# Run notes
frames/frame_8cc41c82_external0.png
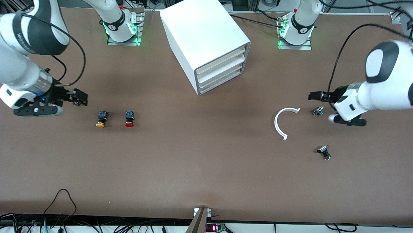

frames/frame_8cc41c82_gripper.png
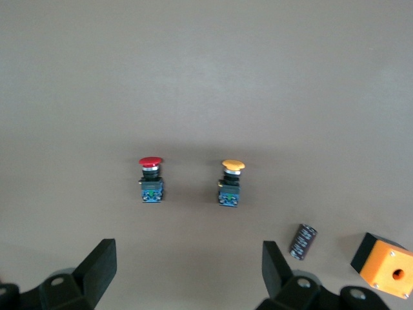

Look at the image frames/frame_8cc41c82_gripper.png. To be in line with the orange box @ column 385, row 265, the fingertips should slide 12.5 in right.
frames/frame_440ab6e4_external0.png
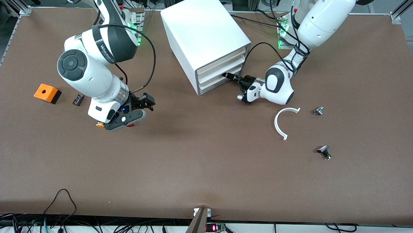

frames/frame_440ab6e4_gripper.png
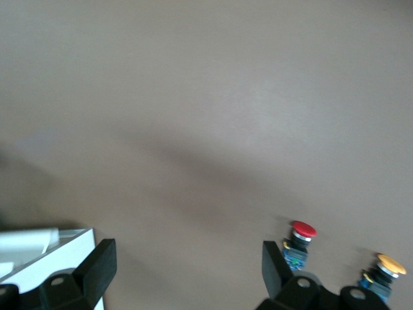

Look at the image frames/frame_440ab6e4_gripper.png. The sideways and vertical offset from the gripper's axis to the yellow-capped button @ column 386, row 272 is 11.7 in right and 5.9 in down.
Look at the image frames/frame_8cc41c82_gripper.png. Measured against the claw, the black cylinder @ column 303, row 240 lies right.
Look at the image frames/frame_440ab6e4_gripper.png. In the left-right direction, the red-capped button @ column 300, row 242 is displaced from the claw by 6.4 in right.
